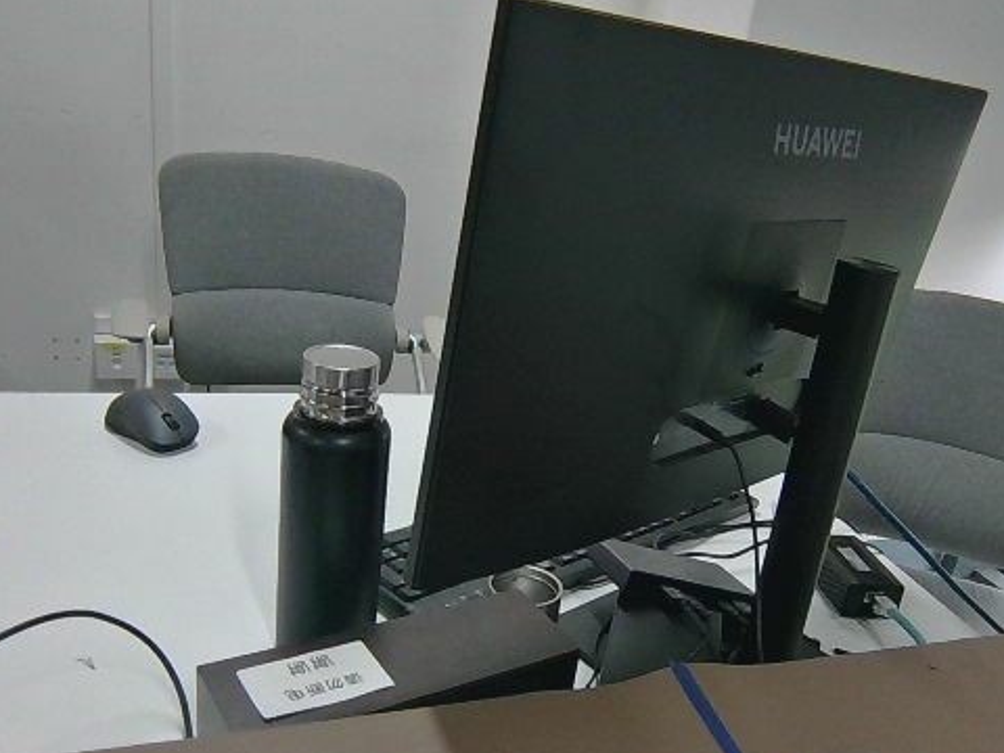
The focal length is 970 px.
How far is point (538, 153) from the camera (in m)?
0.457
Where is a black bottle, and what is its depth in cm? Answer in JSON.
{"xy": [335, 431], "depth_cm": 62.0}
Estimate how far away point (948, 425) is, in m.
1.645
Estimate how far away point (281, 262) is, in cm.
183.3
